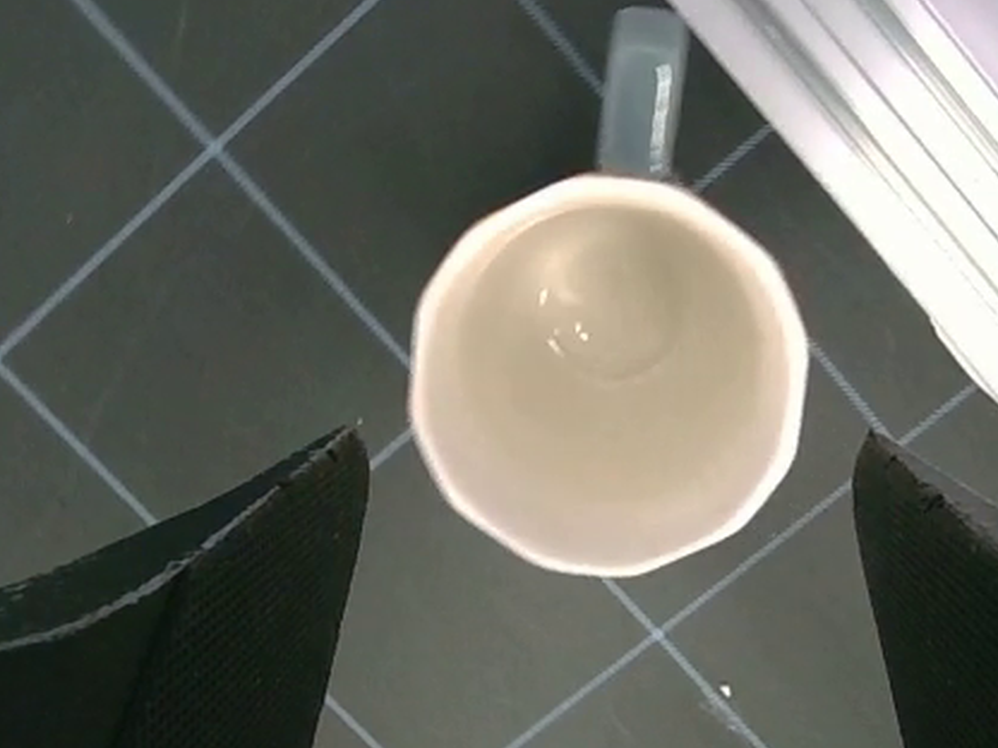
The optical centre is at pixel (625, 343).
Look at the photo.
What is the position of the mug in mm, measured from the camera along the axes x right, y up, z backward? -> (-5, -12, -301)
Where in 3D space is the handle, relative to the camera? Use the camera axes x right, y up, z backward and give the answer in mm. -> (6, 64, -196)
